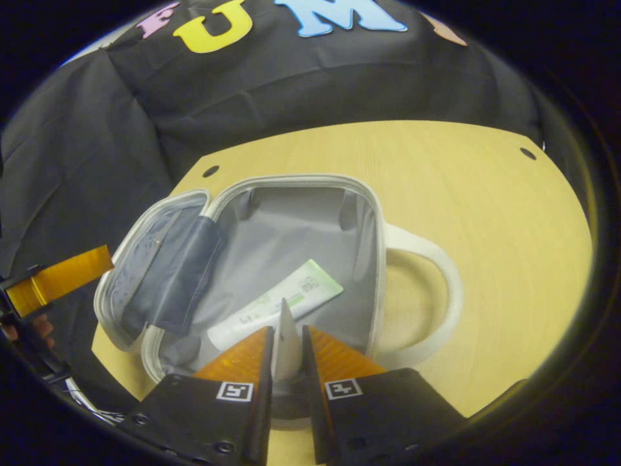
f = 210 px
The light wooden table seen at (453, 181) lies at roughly 11.3in from the camera.
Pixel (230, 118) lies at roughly 24.2in from the camera.
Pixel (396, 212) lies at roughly 11.0in from the camera.
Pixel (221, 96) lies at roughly 21.2in from the camera.
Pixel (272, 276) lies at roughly 9.8in from the camera.
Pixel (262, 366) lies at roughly 3.3in from the camera.
